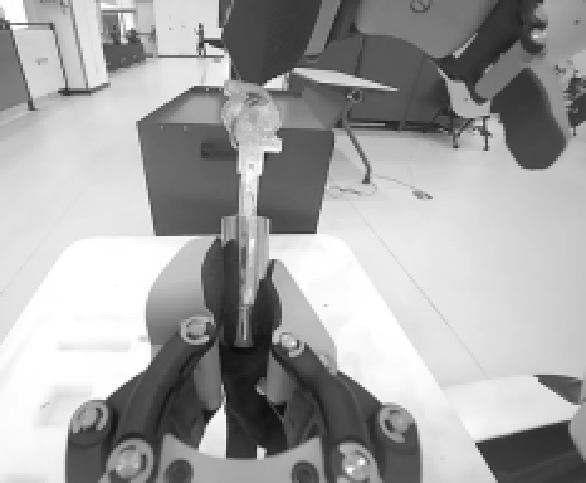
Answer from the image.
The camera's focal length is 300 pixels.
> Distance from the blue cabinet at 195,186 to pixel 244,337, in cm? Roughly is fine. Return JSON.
{"estimate_cm": 59}
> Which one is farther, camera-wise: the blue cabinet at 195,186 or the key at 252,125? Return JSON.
{"estimate": "blue cabinet"}
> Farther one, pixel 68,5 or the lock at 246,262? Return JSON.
{"estimate": "pixel 68,5"}
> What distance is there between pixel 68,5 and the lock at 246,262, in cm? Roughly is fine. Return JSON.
{"estimate_cm": 649}
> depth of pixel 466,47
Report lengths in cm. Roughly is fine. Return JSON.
{"estimate_cm": 16}
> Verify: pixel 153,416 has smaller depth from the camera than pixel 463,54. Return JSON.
{"estimate": true}
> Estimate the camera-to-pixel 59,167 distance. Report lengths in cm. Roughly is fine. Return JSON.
{"estimate_cm": 230}
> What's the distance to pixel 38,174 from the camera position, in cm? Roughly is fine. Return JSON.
{"estimate_cm": 216}
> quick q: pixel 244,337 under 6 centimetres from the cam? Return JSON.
{"estimate": false}
